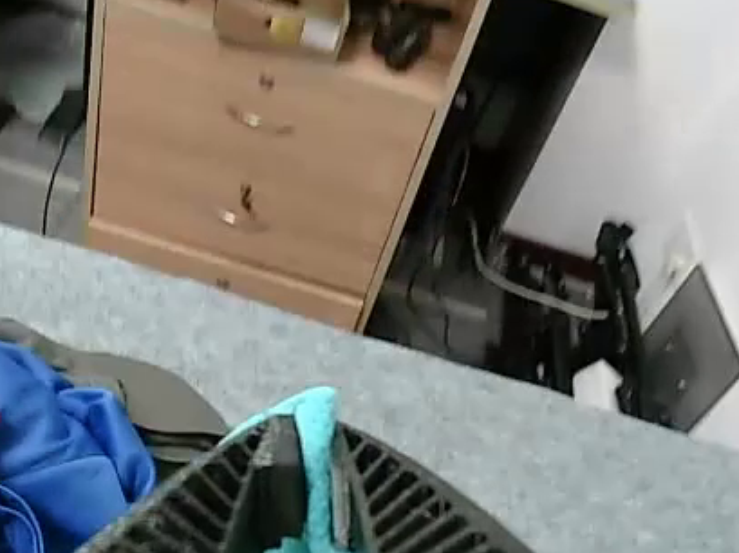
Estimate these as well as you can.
Check whether point (x=65, y=447) lies at a greater depth than point (x=510, y=328).
[1] Yes
[2] No

[2]

From the blue shirt located at (x=20, y=450), how far is point (x=633, y=389)?
[1] 1.1m
[2] 1.5m

[1]

For point (x=633, y=389) and the blue shirt located at (x=20, y=450), how much farther from the camera is the first?
[1] 1.9m
[2] 0.9m

[2]

nearer the camera? point (x=553, y=206) or point (x=320, y=49)
[1] point (x=553, y=206)
[2] point (x=320, y=49)

[2]

